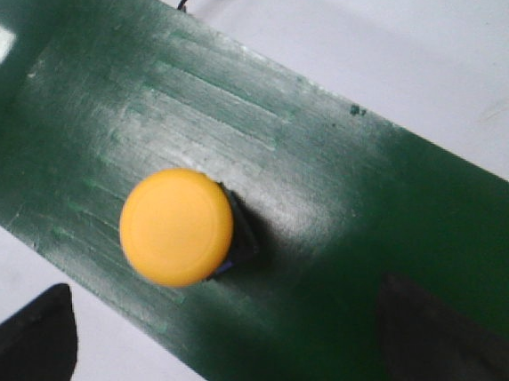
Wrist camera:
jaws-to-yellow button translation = Left: 0.018 m, up: 0.014 m, forward: 0.028 m
